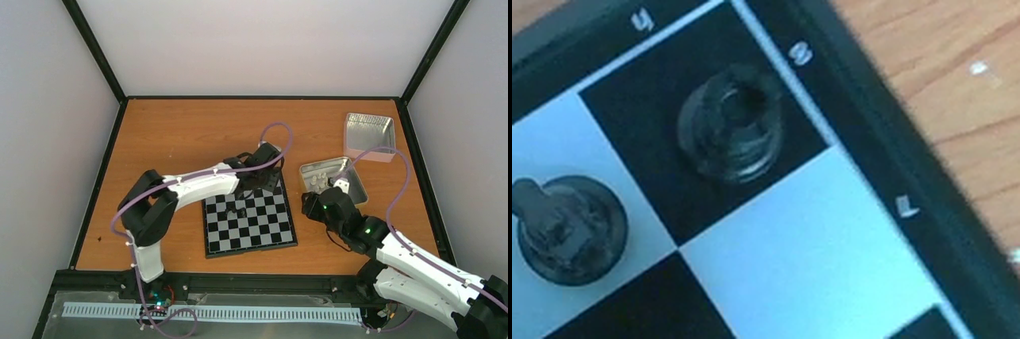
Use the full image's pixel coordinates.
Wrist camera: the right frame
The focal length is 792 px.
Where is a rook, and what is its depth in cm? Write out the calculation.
Pixel: (732, 121)
Opposite edges: (730, 69), (730, 184)
Apparent size = 184 - 69 = 115 px
Physical size ≈ 1.9 cm
Distance from the camera = focal length * physical size / apparent size = 792 * 1.9 / 115 = 13.1 cm
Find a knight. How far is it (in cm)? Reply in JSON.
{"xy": [569, 229], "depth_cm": 10.2}
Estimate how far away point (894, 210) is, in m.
0.13
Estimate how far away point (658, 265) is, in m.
0.13
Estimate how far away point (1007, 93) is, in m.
0.15
